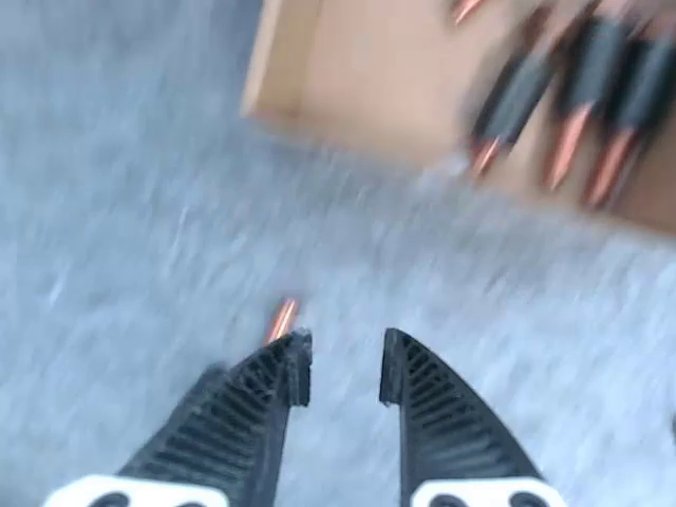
<question>How far is the surface at (175, 143) from where the picture was taken in mm? Return JSON.</question>
<answer>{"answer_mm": 209}</answer>
<question>what is distance of the surface at (552, 162) to the camera
(in mm) Return JSON.</question>
<answer>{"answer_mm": 191}</answer>
<question>Compute the norm of the vector from the surface at (218, 217) to the surface at (248, 51). (in mm) Return JSON.</question>
<answer>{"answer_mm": 71}</answer>
